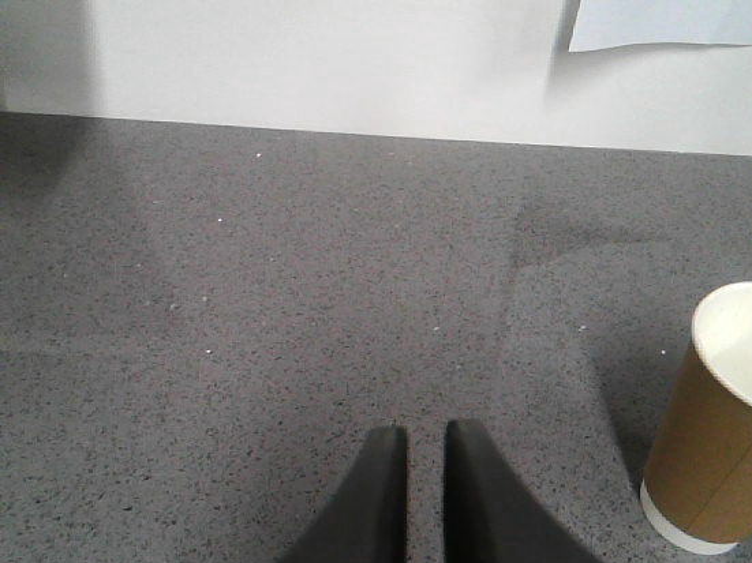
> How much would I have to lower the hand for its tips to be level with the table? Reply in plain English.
I'd estimate 9.2 inches.
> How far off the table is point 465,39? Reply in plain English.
Its height is 4.1 inches.
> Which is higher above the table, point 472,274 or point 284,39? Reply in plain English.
It's point 284,39.
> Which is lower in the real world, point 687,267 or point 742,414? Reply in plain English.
Point 687,267 is lower.
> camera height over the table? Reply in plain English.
The camera is at 13.2 inches.
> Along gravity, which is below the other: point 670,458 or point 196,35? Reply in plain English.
Point 670,458 is lower.
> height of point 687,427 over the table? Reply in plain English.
Its height is 3.2 inches.
